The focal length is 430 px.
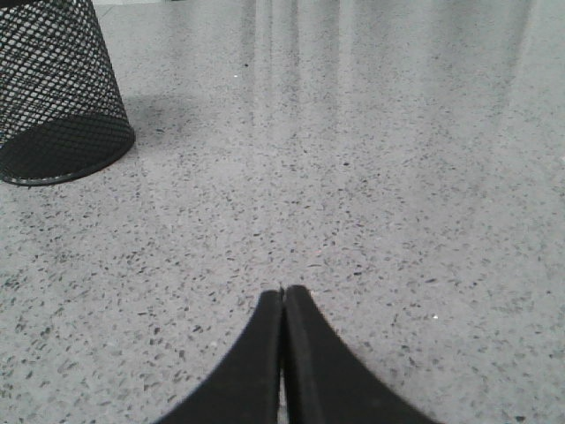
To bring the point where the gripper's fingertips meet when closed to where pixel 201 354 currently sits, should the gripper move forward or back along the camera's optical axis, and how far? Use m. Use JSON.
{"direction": "forward", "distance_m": 0.036}

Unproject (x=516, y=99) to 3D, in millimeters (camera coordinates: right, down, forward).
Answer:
(155, -69, 293)

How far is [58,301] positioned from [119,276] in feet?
0.08

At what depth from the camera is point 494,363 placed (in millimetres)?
145

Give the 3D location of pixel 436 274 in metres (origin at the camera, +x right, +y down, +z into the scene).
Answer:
(0.061, 0.029, 0.176)

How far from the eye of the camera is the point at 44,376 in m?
0.15

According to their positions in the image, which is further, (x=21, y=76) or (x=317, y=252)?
(x=21, y=76)

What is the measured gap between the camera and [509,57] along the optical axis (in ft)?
1.15

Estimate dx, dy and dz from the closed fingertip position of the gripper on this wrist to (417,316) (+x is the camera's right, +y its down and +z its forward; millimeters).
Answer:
(48, 10, 44)

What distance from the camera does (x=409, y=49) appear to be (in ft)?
1.25

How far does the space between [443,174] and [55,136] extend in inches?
8.17

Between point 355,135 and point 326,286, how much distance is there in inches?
4.85

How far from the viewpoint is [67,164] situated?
0.793 feet

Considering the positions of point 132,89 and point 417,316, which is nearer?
point 417,316

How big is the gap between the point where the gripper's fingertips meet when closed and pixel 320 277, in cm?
6.2

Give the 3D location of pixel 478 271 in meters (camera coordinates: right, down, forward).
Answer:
(0.078, 0.028, 0.176)

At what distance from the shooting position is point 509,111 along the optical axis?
0.28 m

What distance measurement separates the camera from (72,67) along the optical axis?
0.22 meters

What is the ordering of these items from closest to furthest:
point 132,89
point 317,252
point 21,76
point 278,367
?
1. point 278,367
2. point 317,252
3. point 21,76
4. point 132,89

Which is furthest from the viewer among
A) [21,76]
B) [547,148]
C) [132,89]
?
[132,89]

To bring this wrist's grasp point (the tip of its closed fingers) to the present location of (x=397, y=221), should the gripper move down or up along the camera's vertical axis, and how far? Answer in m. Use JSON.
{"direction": "up", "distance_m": 0.023}

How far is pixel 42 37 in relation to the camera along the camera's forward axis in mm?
205

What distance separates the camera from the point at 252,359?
0.08 m

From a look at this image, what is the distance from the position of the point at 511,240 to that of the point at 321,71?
0.710 feet

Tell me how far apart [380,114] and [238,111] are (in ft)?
0.32

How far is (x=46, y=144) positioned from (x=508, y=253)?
233 millimetres
